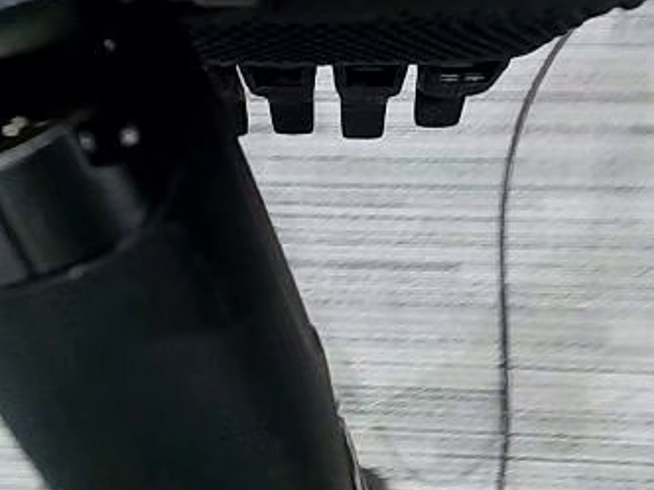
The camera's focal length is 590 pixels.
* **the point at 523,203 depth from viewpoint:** 0.628 m.
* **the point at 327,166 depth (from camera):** 0.652 m.
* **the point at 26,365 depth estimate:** 0.062 m.
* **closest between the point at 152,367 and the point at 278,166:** The point at 152,367.
